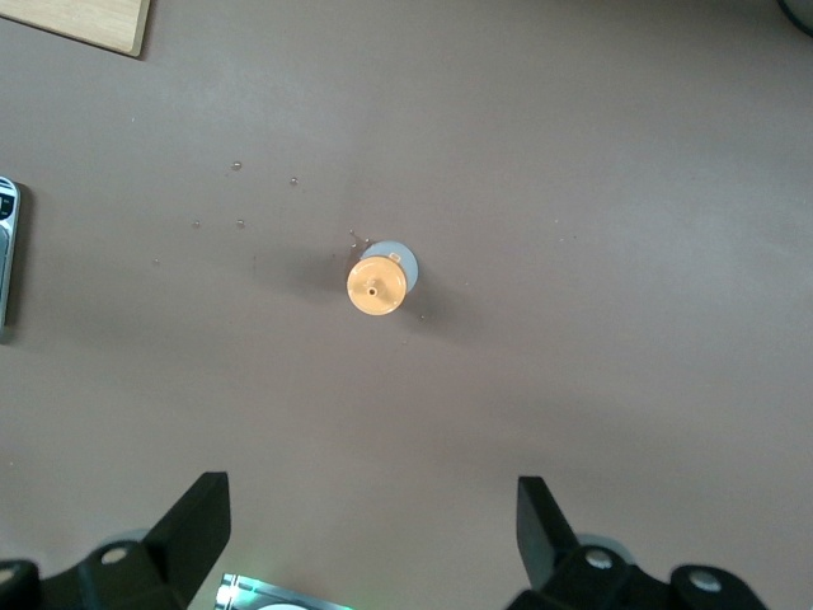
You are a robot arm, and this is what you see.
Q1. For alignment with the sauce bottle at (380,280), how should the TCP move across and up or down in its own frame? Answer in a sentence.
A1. Shift 0.013 metres to the left and 0.051 metres up.

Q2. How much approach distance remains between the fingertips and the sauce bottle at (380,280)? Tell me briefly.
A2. About 0.283 metres along the axis.

